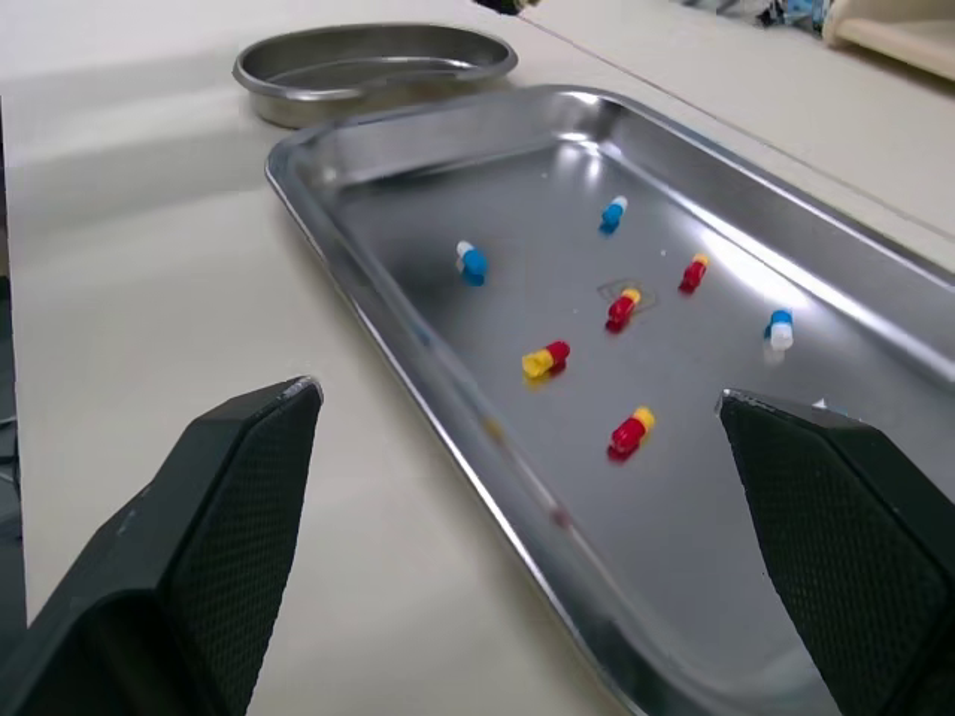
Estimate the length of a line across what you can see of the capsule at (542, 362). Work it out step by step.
Actual size ≈ 1.8 cm
Edge pixels: (525, 371), (569, 350)
Apparent size = √((569 − 525)² + (371 − 350)²) = 49 px
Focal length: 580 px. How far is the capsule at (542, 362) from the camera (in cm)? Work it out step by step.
Depth = focal length × actual size ÷ apparent size = 580 × 1.8 ÷ 49 = 21.3 cm
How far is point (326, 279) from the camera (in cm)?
23.3
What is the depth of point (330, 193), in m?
0.276
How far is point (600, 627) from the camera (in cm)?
12.2
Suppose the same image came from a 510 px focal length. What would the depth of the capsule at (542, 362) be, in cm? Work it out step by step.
Depth = focal length × actual size ÷ apparent size = 510 × 1.8 ÷ 49 = 18.7 cm
